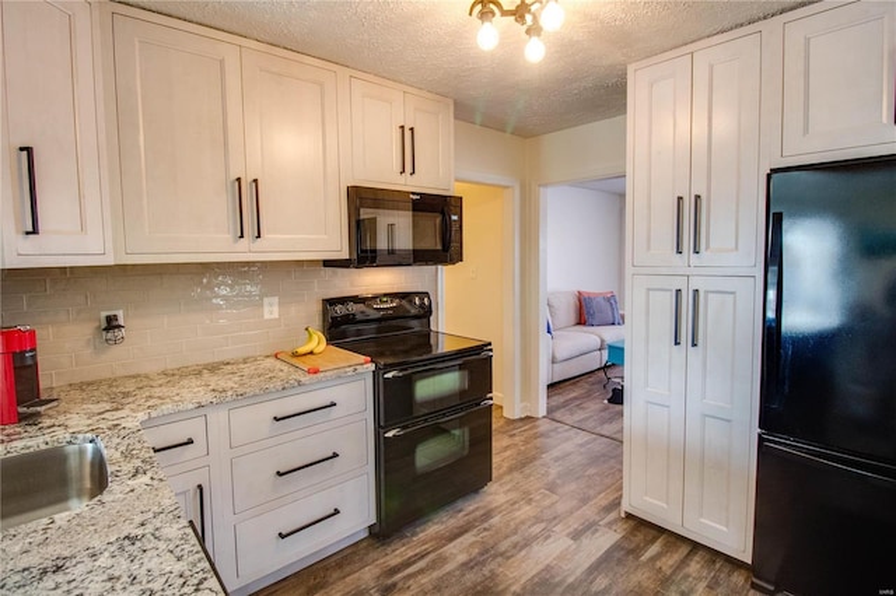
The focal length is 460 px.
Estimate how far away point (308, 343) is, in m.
2.35
